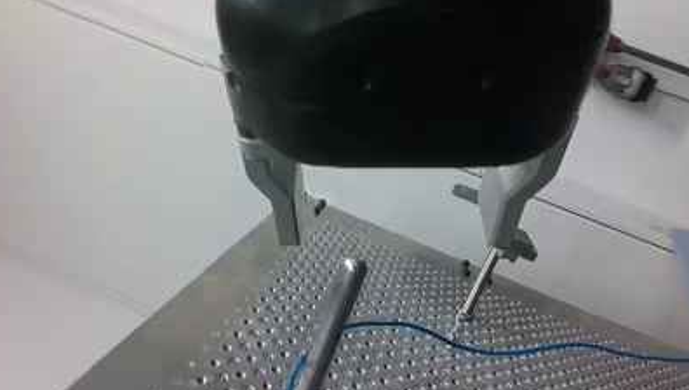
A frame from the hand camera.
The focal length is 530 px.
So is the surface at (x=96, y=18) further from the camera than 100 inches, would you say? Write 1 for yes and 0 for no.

0

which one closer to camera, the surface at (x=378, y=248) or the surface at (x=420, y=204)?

the surface at (x=378, y=248)

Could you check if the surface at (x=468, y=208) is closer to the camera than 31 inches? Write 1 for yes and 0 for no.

0

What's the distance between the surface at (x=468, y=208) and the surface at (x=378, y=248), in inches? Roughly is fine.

roughly 21 inches

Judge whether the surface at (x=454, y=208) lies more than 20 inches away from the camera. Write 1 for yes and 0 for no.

1

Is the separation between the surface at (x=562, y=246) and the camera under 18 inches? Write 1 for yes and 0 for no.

0

